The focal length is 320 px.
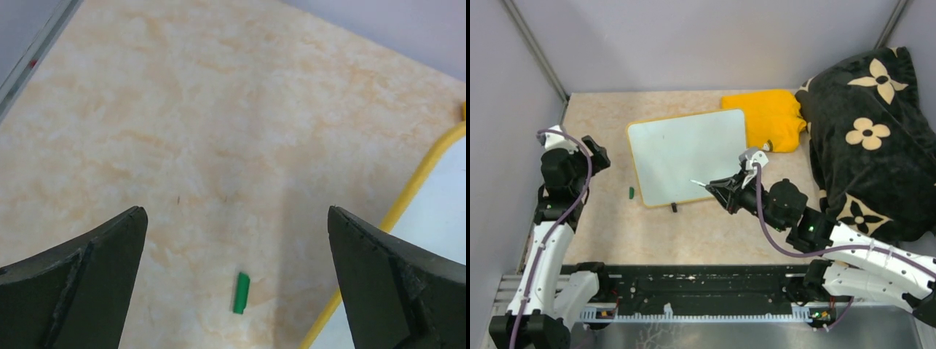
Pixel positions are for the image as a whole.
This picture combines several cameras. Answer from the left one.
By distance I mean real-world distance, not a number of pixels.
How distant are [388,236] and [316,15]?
0.529 m

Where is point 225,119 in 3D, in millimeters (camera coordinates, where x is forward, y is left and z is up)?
(418, 10, 74)

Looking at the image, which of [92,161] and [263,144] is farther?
[263,144]

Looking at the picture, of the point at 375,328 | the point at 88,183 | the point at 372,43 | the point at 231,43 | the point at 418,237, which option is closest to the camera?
the point at 375,328

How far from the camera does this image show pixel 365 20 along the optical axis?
1.729 feet

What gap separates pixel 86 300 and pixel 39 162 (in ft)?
0.999

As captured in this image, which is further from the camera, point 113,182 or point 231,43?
point 231,43

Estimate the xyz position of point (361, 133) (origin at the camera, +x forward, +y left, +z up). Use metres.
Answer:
(0.464, -0.190, 0.061)

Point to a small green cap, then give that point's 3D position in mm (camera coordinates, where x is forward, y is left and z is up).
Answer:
(241, 292), at (340, -9, -128)

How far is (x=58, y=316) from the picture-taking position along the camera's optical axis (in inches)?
3.07

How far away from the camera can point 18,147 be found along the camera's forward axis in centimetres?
34.1

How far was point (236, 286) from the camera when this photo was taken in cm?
34.4

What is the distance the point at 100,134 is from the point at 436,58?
1.879 ft

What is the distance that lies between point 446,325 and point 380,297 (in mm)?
30

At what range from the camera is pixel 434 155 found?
170mm

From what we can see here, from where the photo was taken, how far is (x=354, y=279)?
0.115 m

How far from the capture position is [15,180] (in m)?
0.329

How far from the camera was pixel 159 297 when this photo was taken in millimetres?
323
